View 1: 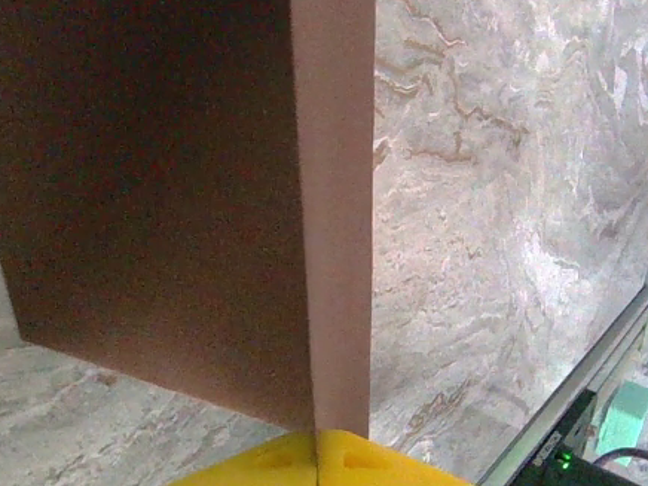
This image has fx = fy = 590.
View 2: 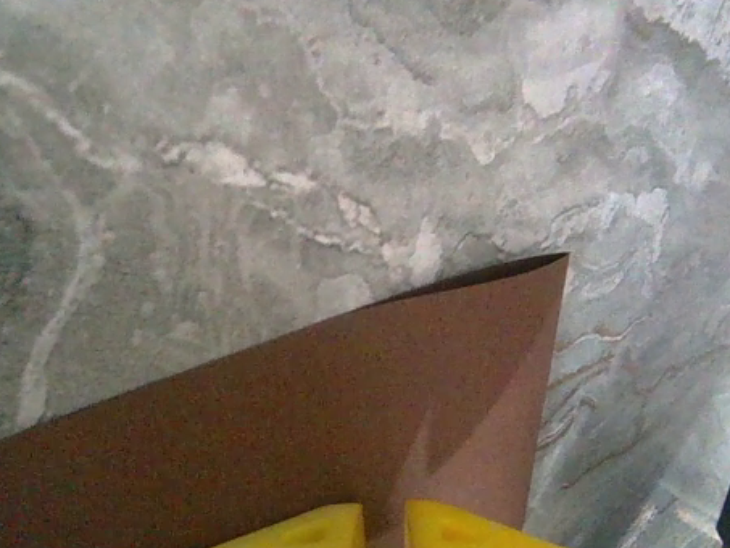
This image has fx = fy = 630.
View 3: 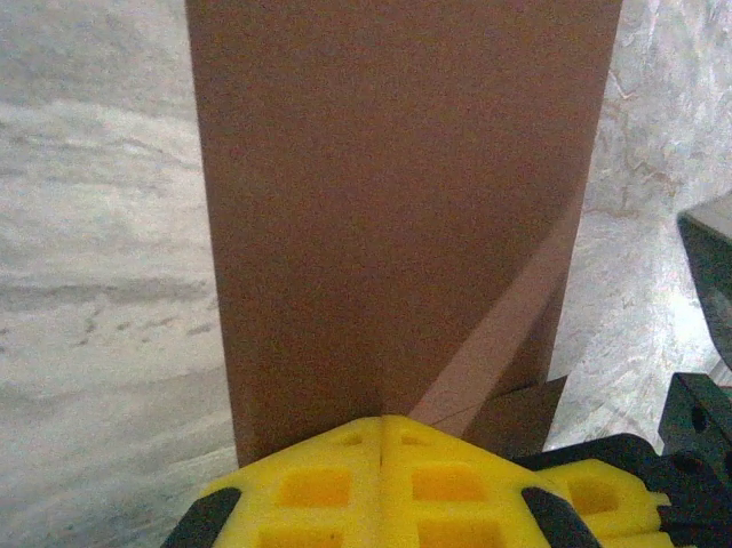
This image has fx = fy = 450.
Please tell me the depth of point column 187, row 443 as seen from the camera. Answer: 6.5cm
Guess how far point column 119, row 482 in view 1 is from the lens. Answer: 12.1cm
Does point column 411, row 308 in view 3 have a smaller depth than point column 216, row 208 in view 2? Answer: No
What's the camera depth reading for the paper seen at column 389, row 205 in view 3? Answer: 7.9cm
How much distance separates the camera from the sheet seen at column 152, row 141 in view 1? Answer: 6.7cm
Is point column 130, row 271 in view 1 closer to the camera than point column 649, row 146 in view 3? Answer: Yes
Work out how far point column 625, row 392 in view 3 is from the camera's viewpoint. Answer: 21.7cm
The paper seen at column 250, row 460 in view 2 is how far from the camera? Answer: 7.3cm
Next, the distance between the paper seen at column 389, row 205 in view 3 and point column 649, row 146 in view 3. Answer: 12.2cm
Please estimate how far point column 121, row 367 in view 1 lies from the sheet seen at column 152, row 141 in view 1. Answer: 3.8cm
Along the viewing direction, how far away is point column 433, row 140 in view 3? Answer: 8.2cm
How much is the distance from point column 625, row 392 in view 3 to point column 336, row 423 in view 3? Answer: 18.8cm
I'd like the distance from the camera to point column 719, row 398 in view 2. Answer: 18.6cm
